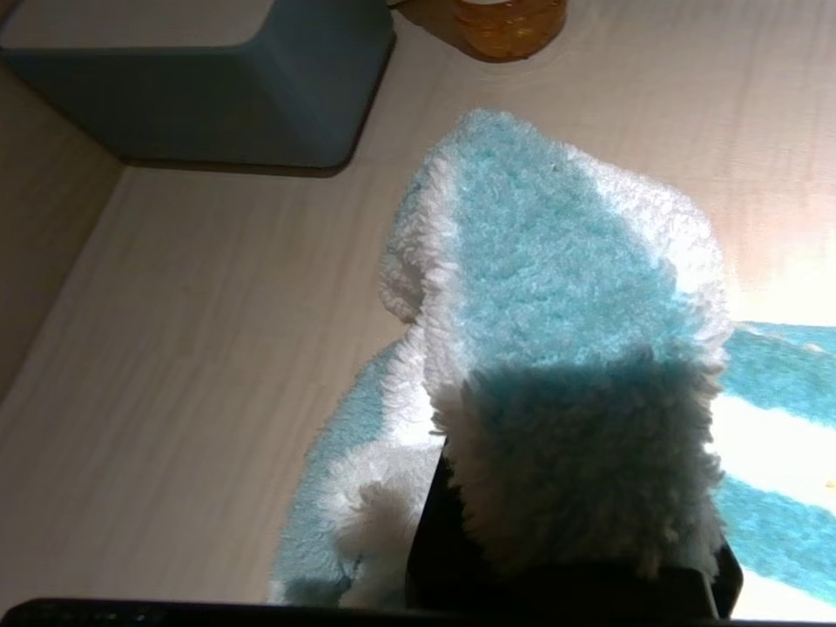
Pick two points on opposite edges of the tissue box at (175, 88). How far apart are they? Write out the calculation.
Actual span ≈ 18.1 cm
Edge pixels: (30, 88), (378, 88)
Span in pixels = 378 - 30 = 348 px
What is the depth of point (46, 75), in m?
0.283
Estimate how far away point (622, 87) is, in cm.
30.0
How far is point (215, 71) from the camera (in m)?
0.248
